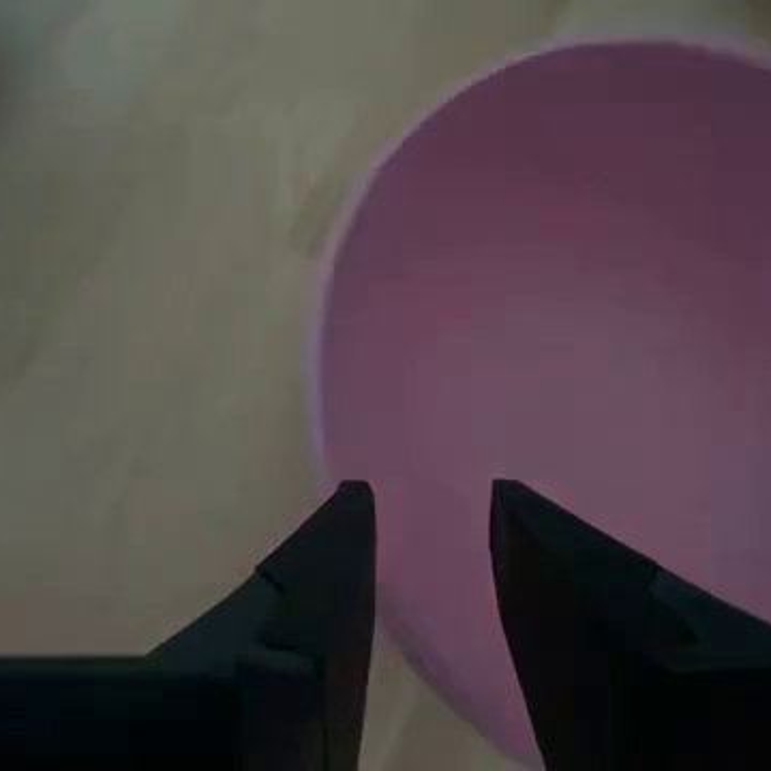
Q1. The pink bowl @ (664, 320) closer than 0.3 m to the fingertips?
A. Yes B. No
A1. A.

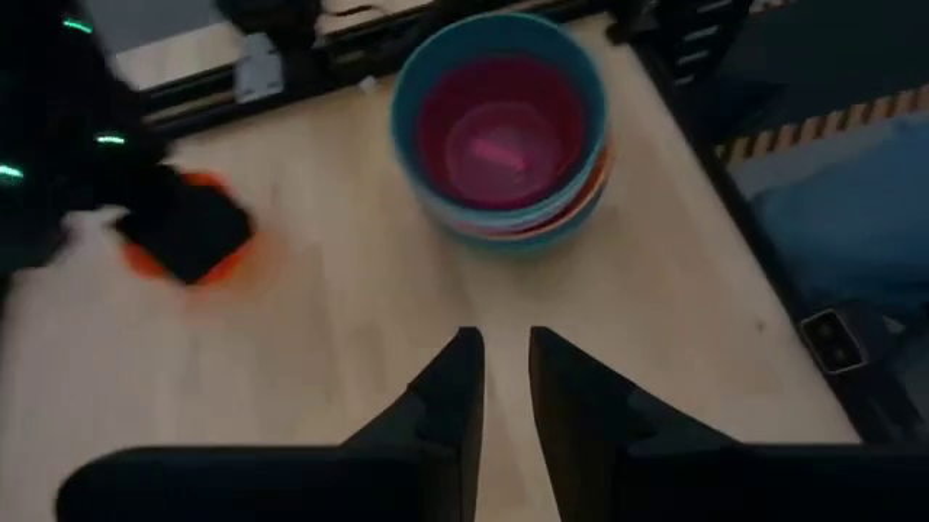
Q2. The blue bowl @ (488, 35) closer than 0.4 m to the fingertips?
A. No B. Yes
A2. B.

